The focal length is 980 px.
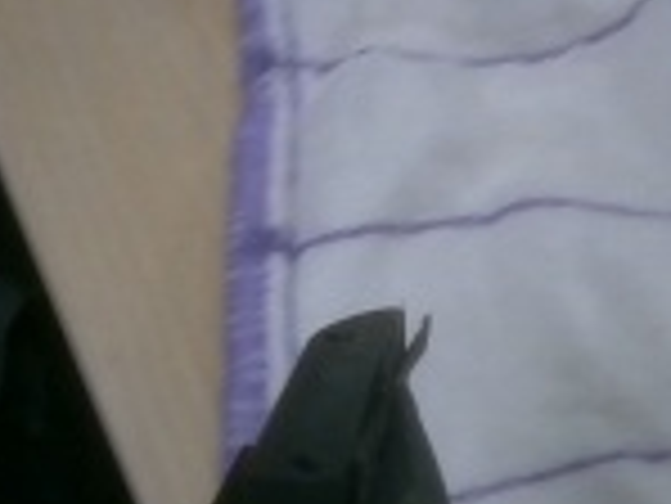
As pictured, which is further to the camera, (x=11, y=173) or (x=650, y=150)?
(x=11, y=173)

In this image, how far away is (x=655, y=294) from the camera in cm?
15.5

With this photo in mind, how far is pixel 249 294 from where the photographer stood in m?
0.171

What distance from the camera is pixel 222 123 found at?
0.190m

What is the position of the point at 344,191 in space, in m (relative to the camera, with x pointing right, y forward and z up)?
(0.002, 0.177, 0.011)

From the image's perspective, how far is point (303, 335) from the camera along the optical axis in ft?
0.542

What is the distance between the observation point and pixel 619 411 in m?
0.147

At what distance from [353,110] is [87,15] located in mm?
61

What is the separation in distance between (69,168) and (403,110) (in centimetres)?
6.2

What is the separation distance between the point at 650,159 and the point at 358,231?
2.08 inches

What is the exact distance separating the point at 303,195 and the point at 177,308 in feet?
0.097

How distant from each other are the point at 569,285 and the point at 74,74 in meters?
0.106

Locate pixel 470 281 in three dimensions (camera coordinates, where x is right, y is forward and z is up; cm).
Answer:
(2.3, 16.4, -0.5)

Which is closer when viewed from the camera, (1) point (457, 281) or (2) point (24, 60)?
(1) point (457, 281)

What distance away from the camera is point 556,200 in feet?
0.550

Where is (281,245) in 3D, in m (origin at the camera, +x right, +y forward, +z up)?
(-0.009, 0.174, 0.001)

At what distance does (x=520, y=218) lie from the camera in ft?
0.549

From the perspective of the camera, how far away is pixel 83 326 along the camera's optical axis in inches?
6.89

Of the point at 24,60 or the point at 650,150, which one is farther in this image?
the point at 24,60

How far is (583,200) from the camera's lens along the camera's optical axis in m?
0.166
